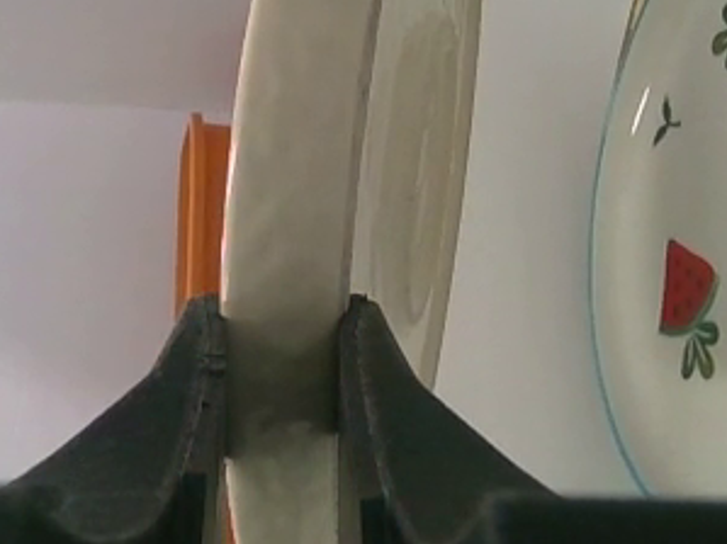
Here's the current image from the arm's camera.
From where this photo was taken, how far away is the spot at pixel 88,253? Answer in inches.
about 39.9 inches

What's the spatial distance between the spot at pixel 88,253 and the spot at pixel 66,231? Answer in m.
about 0.033 metres

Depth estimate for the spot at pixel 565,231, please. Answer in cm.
about 36.9 centimetres

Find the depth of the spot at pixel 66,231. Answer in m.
about 1.009 metres

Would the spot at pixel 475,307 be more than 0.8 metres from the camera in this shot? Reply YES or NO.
NO

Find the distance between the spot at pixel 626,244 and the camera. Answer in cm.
about 34.8 centimetres

